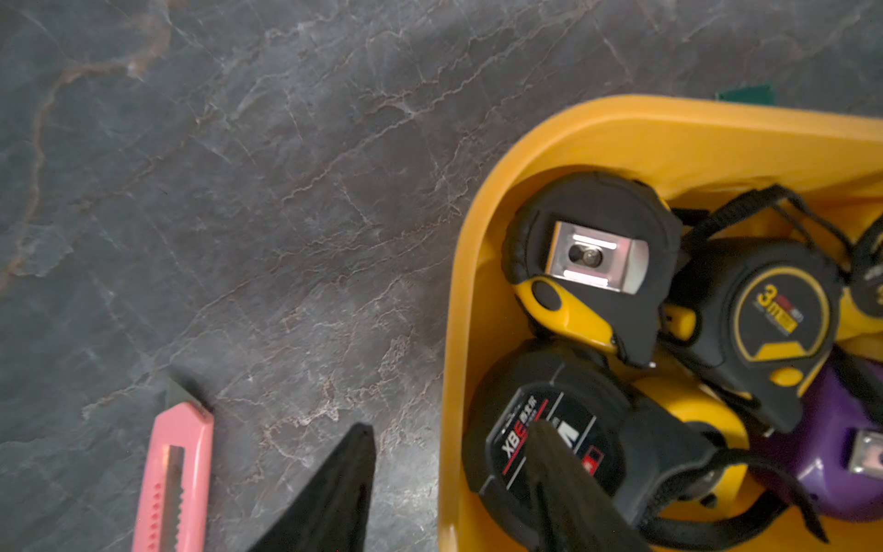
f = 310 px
The z-distance from the camera to the pink utility knife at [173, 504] is 13.7 cm.
The side of the gripper that the metal belt clip at [593, 257] is on is the right.
To line the gripper up with the pink utility knife, it needs to move 12.1 cm left.
The distance between the lens and the metal belt clip at [593, 257] is 11.2 cm.
